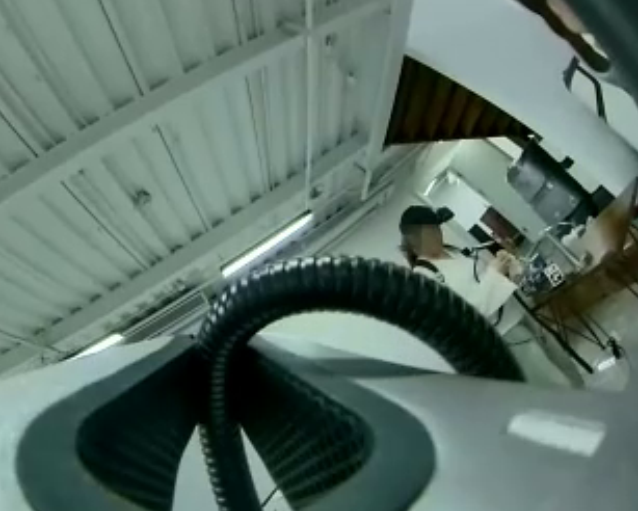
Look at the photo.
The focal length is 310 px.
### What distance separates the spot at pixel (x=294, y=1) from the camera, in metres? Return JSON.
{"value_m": 1.69}

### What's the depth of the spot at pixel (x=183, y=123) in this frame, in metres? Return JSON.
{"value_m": 1.84}

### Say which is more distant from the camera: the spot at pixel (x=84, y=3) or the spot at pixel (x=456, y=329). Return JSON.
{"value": "spot at pixel (x=84, y=3)"}

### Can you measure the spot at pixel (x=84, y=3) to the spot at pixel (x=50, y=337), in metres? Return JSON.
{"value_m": 3.02}

